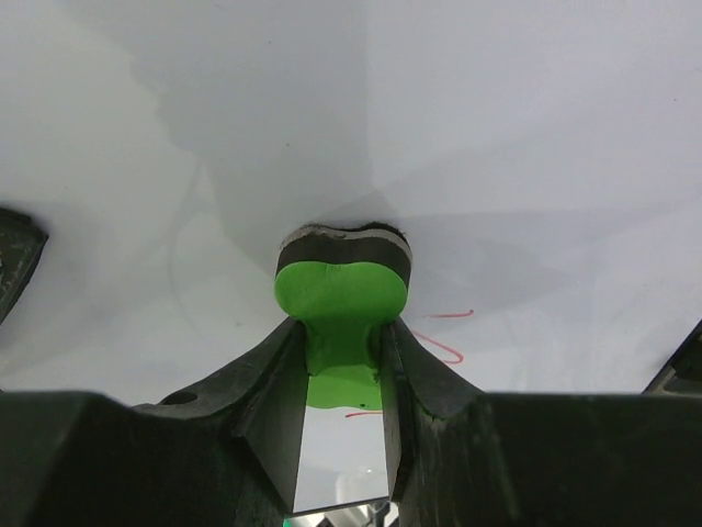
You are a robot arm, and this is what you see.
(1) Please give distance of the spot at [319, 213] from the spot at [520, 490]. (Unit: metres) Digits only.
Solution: 0.119
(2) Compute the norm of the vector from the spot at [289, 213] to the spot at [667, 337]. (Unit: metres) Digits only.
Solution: 0.188
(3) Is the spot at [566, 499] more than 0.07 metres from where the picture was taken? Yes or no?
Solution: no
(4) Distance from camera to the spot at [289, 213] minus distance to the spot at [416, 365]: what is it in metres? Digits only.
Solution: 0.048
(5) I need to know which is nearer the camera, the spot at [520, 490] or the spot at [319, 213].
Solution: spot at [520, 490]
